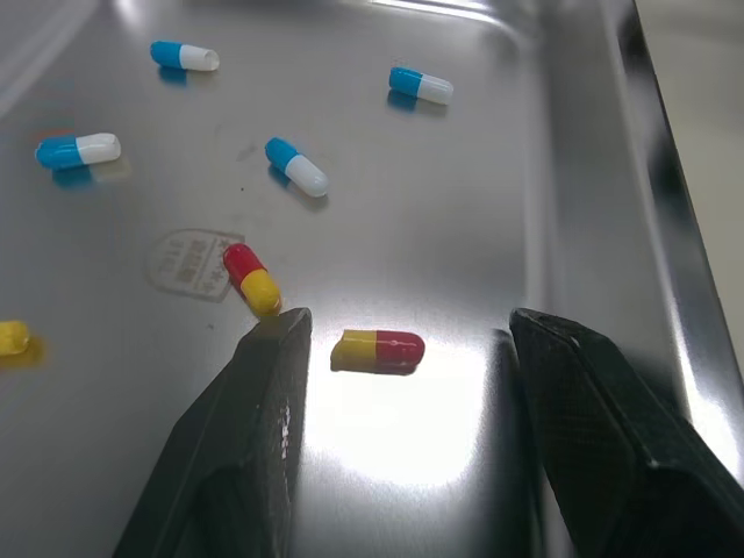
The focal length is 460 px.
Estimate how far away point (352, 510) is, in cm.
8.6
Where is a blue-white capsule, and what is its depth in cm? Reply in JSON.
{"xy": [422, 86], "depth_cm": 14.5}
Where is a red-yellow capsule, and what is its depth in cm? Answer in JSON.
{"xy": [376, 351], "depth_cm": 10.0}
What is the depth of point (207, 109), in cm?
14.1
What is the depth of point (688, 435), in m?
0.062
